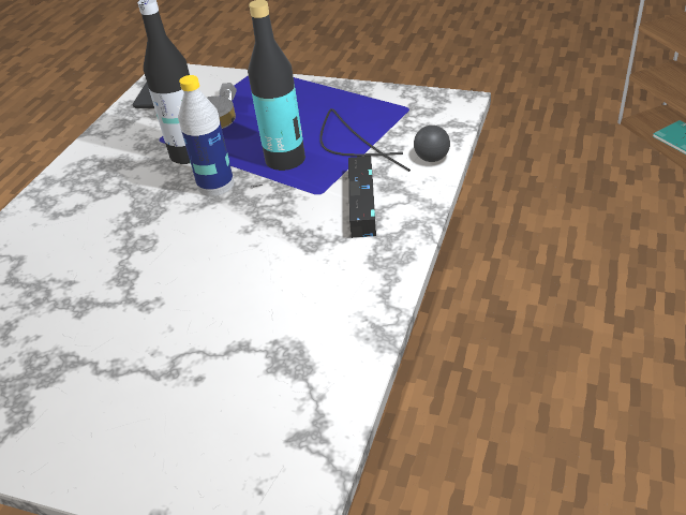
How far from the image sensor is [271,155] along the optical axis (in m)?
1.340

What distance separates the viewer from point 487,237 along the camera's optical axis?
216.3 centimetres

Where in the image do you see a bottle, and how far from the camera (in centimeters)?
[204,140], 124.1 centimeters

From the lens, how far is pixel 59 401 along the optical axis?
1.004 metres

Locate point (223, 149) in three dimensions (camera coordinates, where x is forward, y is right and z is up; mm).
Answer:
(1279, -207, 187)

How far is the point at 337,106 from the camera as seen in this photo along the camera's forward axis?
1509mm

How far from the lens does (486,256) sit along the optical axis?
2.102 meters

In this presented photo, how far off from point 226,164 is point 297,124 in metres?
0.145

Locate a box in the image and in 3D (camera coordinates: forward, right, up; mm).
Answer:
(361,197), at (1215, 31, 99)

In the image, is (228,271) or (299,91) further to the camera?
(299,91)

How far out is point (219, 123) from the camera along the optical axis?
1252 mm

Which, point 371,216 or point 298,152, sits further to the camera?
point 298,152

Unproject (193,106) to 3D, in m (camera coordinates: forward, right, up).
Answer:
(1.211, -0.245, 0.247)

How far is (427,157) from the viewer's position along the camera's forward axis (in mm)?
1305

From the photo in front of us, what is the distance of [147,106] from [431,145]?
64.5 centimetres

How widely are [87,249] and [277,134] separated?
0.376 metres

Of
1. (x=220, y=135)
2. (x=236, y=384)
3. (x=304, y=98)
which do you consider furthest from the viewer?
(x=304, y=98)

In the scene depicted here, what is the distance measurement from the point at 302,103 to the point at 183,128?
0.364 metres

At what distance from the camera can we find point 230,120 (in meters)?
1.485
